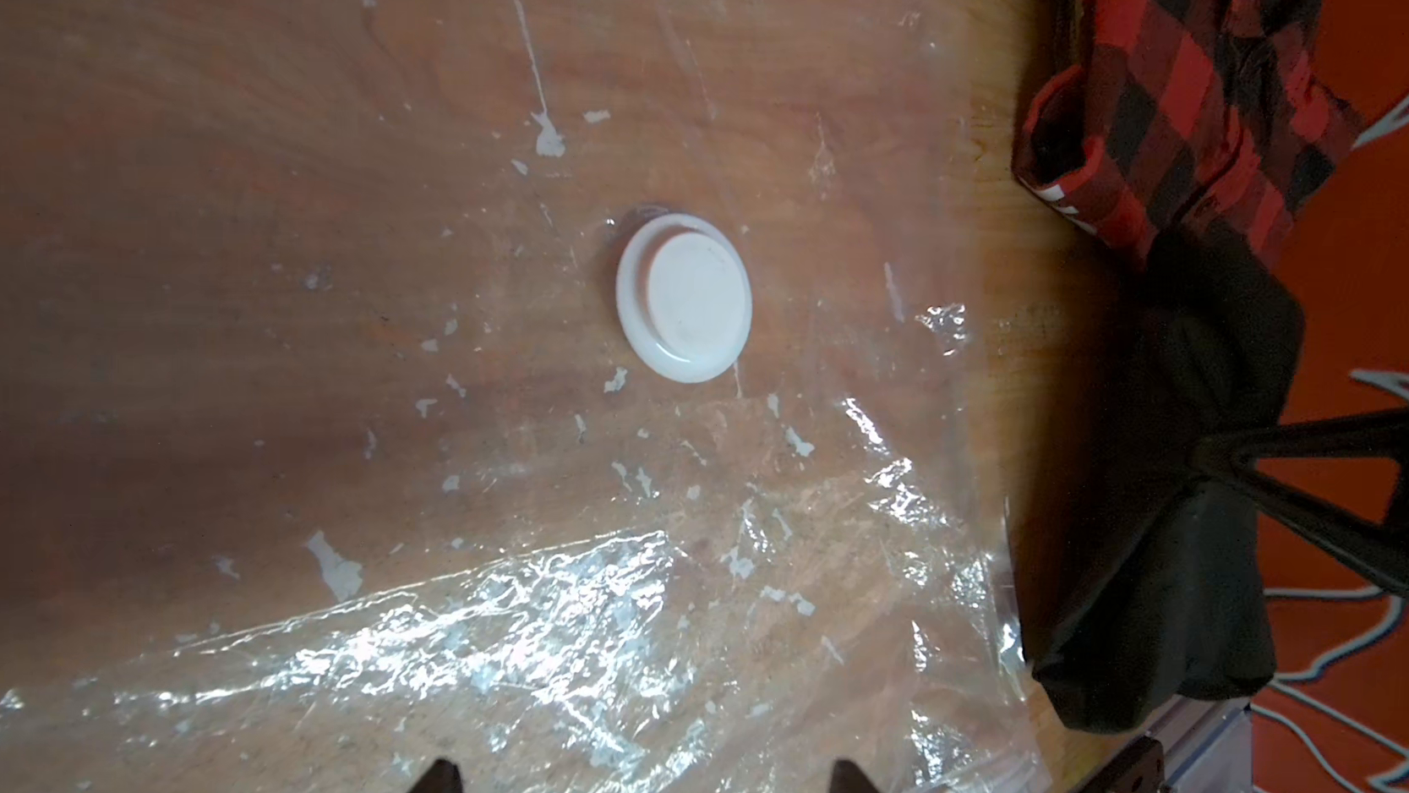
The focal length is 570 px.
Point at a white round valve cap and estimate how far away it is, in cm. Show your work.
Location: (685, 302)
Endpoints: (684, 214), (684, 381)
Size in the image = 381 − 214 = 167 px
Real size ≈ 5.8 cm
Depth = focal length × real size ÷ size in the image = 570 × 5.8 ÷ 167 = 19.8 cm
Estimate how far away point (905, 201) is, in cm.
27.3
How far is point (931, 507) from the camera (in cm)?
28.7
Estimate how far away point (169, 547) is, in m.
0.140
